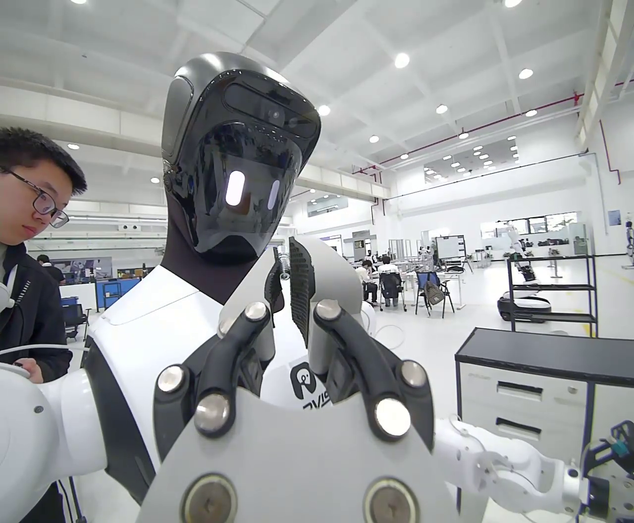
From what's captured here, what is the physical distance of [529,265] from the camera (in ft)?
11.08

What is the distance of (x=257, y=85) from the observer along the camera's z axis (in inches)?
8.57

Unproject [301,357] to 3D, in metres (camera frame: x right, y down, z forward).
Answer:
(-0.005, 0.111, 0.248)

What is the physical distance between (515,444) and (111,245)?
24.237 feet

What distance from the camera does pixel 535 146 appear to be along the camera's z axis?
5.39 metres

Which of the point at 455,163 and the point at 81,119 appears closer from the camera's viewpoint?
the point at 81,119

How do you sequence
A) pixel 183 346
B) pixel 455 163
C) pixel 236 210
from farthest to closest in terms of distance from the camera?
pixel 455 163, pixel 236 210, pixel 183 346

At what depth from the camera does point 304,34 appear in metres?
3.50

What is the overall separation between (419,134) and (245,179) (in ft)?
22.95

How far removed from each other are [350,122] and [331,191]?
2.05 meters

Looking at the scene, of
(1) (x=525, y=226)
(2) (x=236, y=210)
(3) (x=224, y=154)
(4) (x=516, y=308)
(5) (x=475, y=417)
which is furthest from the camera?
(1) (x=525, y=226)

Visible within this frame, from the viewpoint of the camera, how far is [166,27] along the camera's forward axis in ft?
9.89

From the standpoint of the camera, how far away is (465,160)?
6.53 metres

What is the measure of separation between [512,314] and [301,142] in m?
3.51

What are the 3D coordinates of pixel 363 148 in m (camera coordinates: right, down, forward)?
(1.579, -2.810, 6.415)

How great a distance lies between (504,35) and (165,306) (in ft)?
19.72

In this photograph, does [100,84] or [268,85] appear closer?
[268,85]

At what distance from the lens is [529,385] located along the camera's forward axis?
68.3 cm

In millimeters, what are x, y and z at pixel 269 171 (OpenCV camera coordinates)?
(-41, -89, 265)

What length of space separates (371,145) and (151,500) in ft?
23.26

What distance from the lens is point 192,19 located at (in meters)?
3.03

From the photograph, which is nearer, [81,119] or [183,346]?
[183,346]

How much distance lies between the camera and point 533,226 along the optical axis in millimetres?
5430
